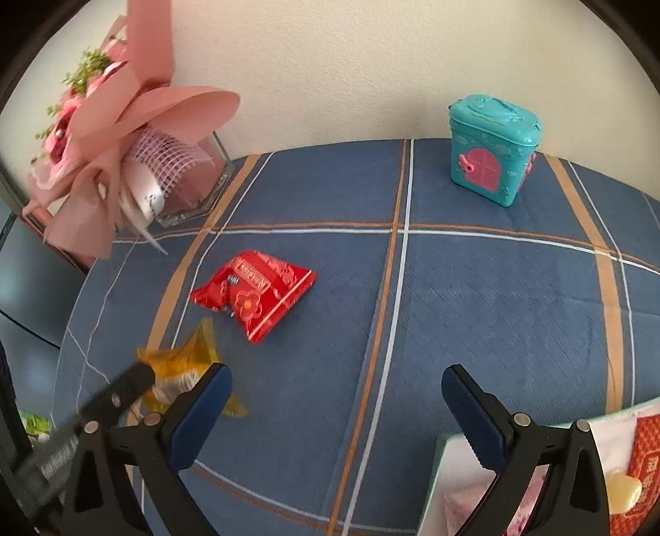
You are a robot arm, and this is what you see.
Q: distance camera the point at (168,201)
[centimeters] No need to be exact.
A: around 28 cm
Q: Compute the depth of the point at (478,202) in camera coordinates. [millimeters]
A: around 200 mm
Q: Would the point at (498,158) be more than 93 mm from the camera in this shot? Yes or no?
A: yes
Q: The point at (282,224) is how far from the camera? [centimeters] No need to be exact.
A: around 24 cm
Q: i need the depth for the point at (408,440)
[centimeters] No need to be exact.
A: around 13 cm
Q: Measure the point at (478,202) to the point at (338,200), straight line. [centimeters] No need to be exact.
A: around 14 cm
